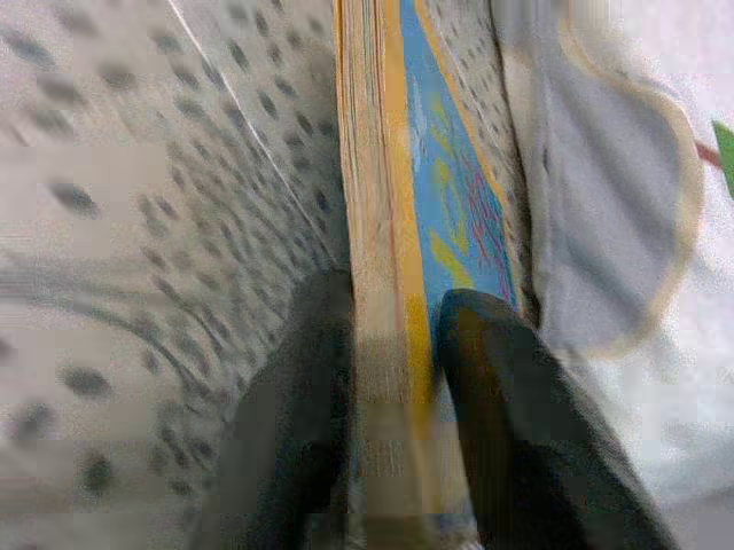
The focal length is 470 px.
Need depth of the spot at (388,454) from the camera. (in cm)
8.0 cm.
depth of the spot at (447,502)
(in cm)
8.3 cm.
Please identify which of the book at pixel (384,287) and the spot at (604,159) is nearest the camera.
The book at pixel (384,287).
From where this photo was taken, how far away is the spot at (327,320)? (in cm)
8.0 cm.
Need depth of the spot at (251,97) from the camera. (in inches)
5.3 in.
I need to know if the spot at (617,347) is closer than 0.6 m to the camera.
Yes.
